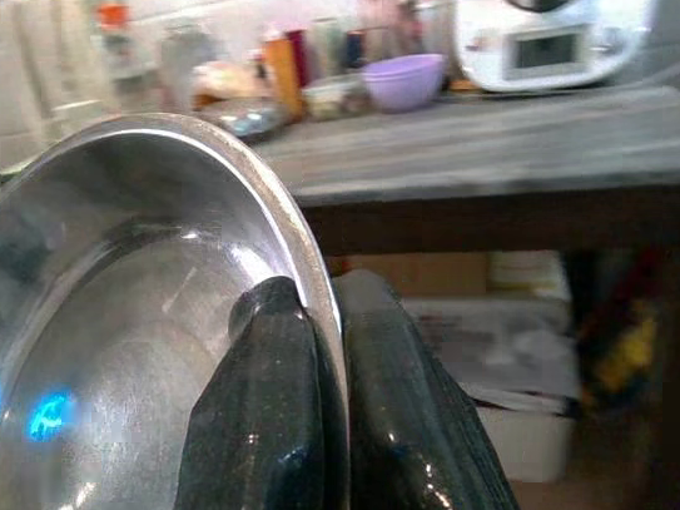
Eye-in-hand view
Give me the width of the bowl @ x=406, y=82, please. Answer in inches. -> 5
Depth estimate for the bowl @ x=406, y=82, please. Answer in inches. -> 34
